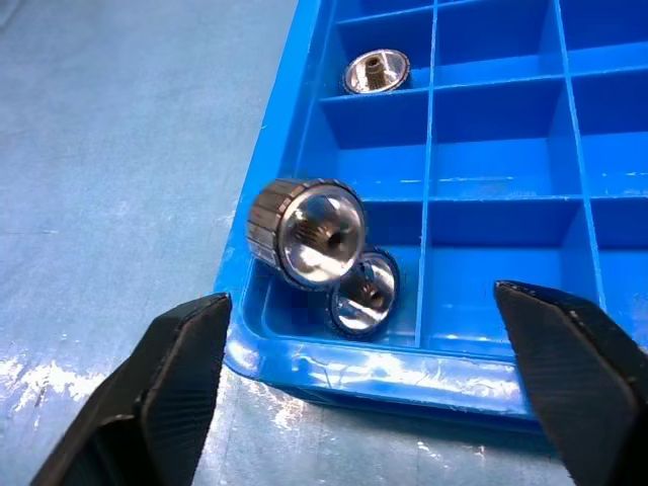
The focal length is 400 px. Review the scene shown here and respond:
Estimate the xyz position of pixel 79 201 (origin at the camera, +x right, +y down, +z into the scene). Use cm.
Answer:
(-15.6, -2.9, 25.1)

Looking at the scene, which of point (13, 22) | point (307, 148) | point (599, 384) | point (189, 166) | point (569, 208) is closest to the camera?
point (599, 384)

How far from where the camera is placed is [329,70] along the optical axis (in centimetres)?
19.1

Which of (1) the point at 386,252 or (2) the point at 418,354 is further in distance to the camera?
(1) the point at 386,252

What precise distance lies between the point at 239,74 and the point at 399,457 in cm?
24.1

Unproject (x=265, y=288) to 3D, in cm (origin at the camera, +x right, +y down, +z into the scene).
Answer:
(-1.9, 1.3, 13.0)

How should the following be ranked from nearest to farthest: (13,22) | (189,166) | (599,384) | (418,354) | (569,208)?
(599,384) < (418,354) < (569,208) < (189,166) < (13,22)

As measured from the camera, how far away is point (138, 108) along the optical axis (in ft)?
0.912

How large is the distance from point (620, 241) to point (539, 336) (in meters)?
0.089

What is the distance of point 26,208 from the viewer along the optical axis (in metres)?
0.263

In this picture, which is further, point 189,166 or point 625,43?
point 189,166

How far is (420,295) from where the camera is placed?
130mm

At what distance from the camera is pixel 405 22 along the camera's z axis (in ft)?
0.639

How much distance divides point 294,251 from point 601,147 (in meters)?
0.144

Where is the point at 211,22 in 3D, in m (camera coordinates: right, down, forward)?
(-0.088, -0.173, 0.304)

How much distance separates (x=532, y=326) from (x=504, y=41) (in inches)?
6.56

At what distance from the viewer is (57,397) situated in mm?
192

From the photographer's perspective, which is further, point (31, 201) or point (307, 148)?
point (31, 201)

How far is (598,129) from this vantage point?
16.7 centimetres

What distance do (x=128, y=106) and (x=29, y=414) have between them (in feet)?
0.669

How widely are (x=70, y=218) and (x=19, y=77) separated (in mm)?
198

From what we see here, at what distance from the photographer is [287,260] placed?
112 millimetres

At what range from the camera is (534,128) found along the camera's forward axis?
17.2cm
